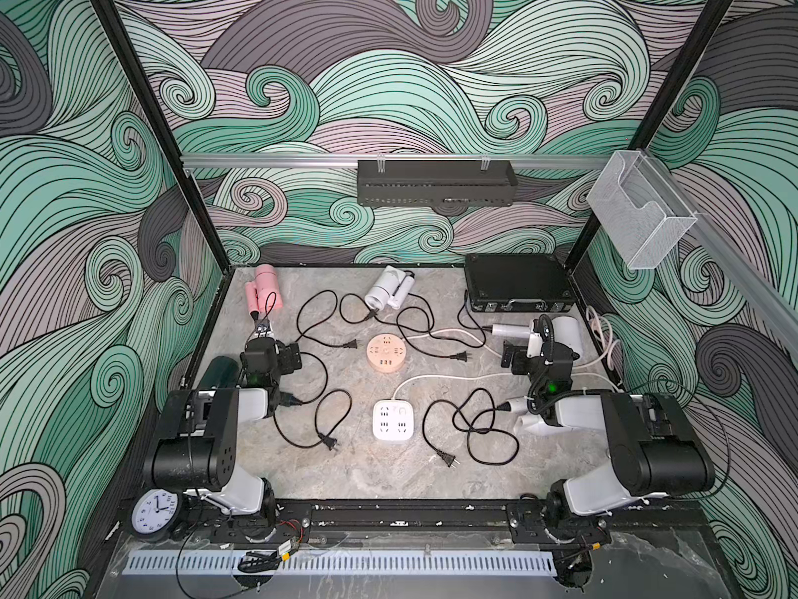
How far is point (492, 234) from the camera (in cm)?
119.0
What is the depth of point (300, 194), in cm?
107.7
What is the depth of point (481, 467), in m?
0.829
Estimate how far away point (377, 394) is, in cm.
93.9
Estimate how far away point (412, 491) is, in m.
0.791
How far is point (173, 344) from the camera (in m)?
0.985
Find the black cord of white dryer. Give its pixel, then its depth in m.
(458, 356), 0.995 m
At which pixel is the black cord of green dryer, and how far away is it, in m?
(328, 442), 0.845 m
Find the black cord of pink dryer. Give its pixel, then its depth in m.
(262, 321), 0.845 m
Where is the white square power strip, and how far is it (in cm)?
(393, 420), 86.8 cm
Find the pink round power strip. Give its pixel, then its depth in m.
(386, 353), 0.986 m
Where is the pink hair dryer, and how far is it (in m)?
(263, 295), 1.104 m
